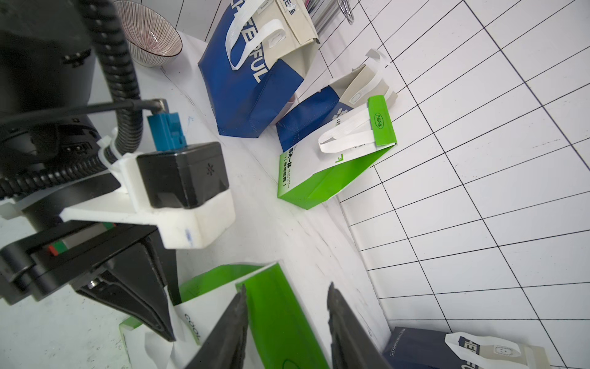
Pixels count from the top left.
Measured only along the gripper's pointing direction, how far away from the fingertips is the white handle at (273, 28) (millimeters)? Number only.
Answer:
345
Relative to my gripper, is the takeout bag at (263, 46) on the left or the right?
Answer:
left
Tell me the sideways offset of the white handle at (273, 28) relative to the end effector. In millimeters, please.
Answer:
25 left
Does the robot need to move its hand up or down, as its camera sees things, to point at the white handle at (273, 28)?
Answer:
up
How much reach is still needed along the approach axis to get level with the takeout bag at (263, 46) (millimeters)? Number only.
Answer:
348
Looking at the wrist feed, should the fingers be moved up or down to point at the takeout bag at (263, 46)?
Answer:
up
